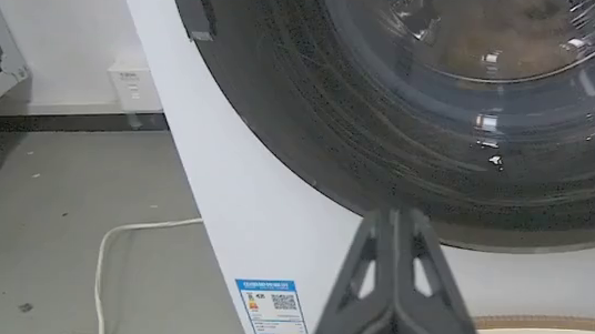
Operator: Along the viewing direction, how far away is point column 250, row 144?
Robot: 51.3 cm
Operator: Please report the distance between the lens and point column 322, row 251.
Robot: 57.5 cm
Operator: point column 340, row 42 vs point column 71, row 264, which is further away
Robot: point column 71, row 264
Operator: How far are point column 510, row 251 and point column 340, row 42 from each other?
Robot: 23.5 cm
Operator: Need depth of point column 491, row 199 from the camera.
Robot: 43.7 cm
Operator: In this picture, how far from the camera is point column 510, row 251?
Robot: 46.0 cm
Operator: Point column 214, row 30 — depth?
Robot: 41.7 cm
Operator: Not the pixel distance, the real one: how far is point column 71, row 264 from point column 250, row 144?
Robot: 56.2 cm
